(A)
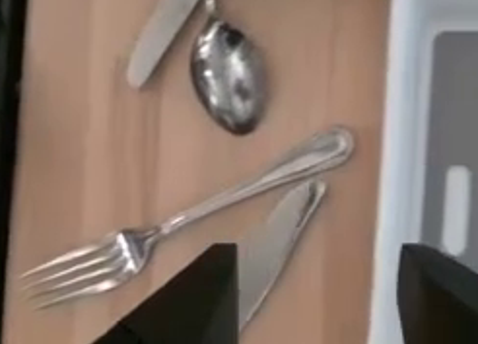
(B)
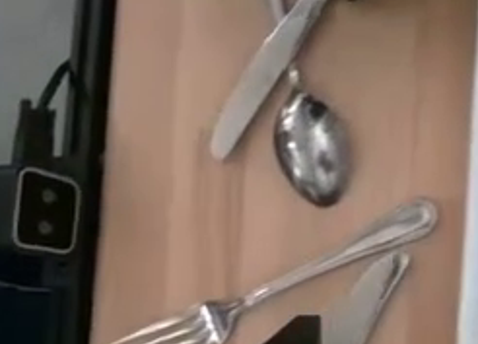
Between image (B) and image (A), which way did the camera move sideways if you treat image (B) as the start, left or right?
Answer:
right
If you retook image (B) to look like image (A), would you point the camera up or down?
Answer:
down
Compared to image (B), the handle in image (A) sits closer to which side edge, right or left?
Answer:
left
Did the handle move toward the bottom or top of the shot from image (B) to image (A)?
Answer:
top
